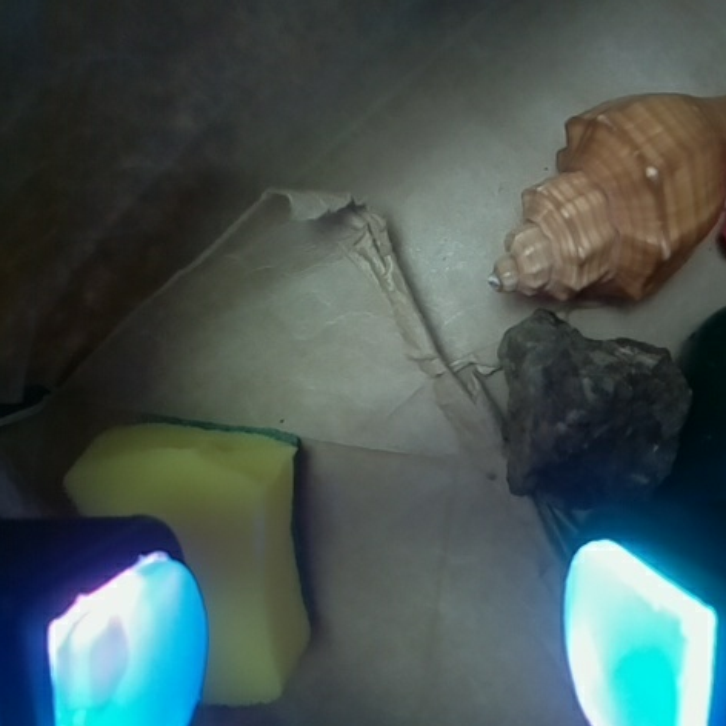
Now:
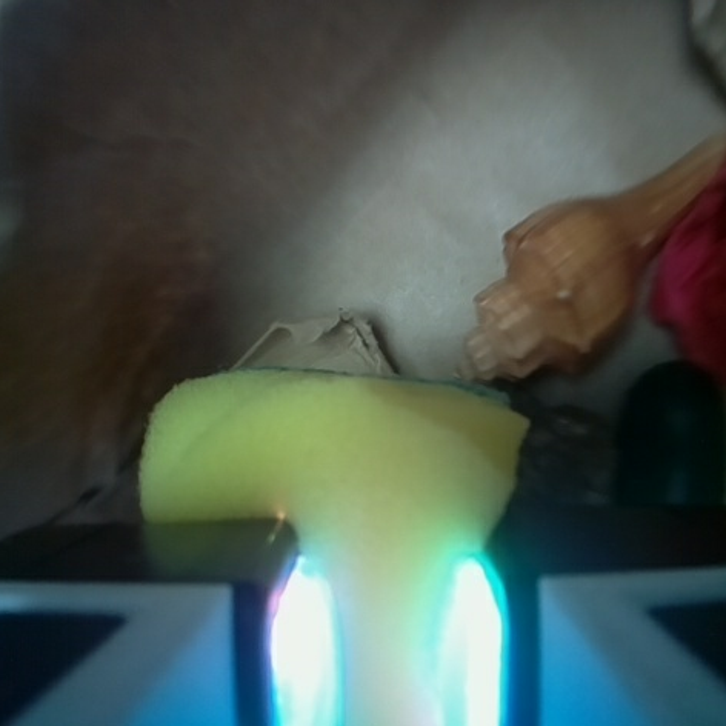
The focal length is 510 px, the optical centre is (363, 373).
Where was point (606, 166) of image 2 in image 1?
[683, 73]
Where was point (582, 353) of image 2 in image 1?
[662, 259]
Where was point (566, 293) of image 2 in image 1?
[655, 172]
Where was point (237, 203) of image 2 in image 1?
[238, 59]
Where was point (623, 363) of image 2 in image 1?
[686, 307]
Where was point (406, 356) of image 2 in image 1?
[421, 275]
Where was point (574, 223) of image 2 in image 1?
[661, 101]
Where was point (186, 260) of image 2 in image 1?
[165, 122]
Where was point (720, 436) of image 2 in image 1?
out of view
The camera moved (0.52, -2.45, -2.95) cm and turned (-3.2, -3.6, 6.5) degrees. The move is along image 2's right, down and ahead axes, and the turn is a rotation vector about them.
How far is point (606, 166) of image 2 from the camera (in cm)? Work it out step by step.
In image 1: (683, 73)
Lens distortion: too large to triangulate
Estimated depth ≈ 12.1 cm
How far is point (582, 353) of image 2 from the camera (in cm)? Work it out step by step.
In image 1: (662, 259)
Lens distortion: too large to triangulate
Estimated depth ≈ 10.6 cm
